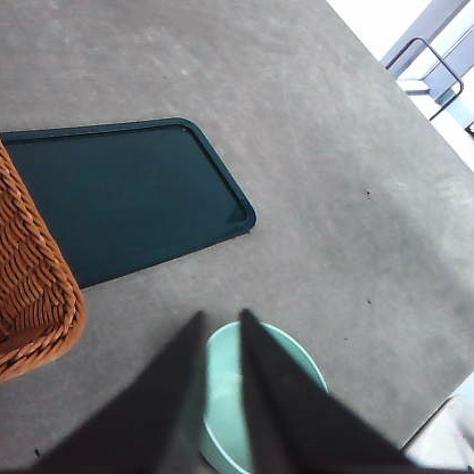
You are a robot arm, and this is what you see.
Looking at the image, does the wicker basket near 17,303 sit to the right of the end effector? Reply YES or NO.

NO

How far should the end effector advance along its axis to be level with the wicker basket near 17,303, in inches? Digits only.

8.0

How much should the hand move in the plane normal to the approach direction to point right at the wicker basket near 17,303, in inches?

5.7 to the left; 4.7 down

